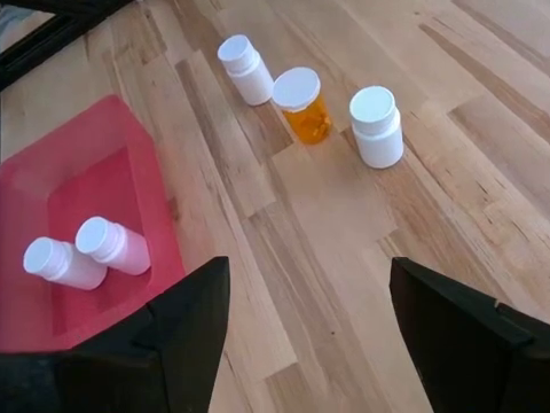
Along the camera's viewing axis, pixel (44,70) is 65.0 centimetres out.
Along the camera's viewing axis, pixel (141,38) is 58.1 centimetres out.
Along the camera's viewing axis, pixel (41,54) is 65.8 centimetres out.
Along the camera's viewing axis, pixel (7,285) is 38.8 centimetres out.
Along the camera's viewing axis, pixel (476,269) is 28.1 centimetres out.
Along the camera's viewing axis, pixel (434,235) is 30.2 centimetres out.
